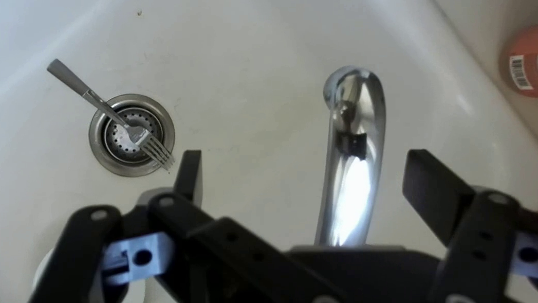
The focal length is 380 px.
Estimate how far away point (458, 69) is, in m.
0.349
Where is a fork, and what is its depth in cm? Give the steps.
Location: (141, 136)
Endpoints: (52, 61), (172, 163)
Apparent span = √((172 - 52)² + (163 - 61)²) = 157 px
Physical span ≈ 20.7 cm
Distance from the camera = focal length · physical span / apparent span = 380 · 20.7 / 157 = 50.1 cm
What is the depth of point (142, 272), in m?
0.116
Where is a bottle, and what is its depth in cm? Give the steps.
Location: (529, 63)
Endpoints: (529, 28), (529, 96)
Apparent span = 96 - 28 = 68 px
Physical span ≈ 6.1 cm
Distance from the camera = focal length · physical span / apparent span = 380 · 6.1 / 68 = 34.1 cm
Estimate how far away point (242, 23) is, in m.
0.512
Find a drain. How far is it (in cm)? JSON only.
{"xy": [118, 153], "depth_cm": 51.7}
